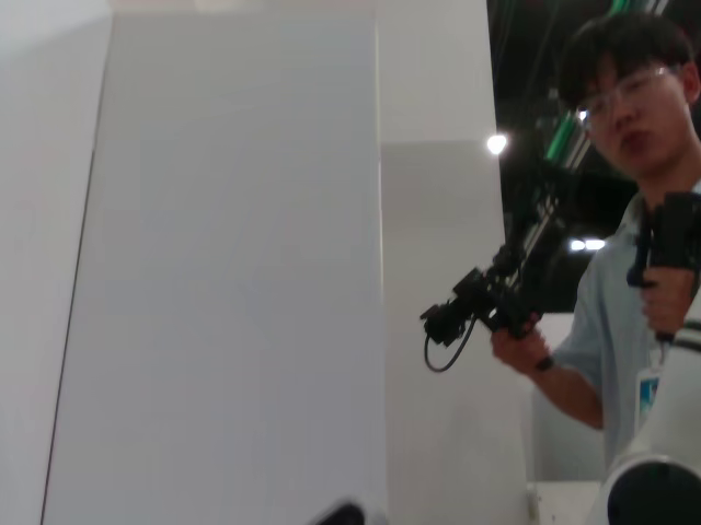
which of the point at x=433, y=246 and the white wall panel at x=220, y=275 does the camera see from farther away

The point at x=433, y=246.

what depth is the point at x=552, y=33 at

Approx. 182.4 in.

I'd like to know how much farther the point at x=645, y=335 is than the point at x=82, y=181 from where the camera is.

Approx. 5.5 in.

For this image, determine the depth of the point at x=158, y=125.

Approx. 36.9 in.

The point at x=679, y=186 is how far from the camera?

Approx. 41.9 in.

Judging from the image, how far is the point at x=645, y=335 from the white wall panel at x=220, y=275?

Approx. 26.1 in.

